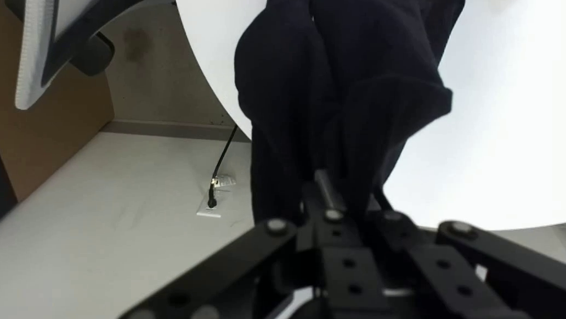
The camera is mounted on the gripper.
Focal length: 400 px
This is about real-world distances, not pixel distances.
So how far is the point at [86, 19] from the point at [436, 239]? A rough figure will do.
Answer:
532 mm
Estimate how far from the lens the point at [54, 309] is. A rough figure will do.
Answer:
864 mm
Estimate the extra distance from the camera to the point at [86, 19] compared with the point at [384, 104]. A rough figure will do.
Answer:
350 mm
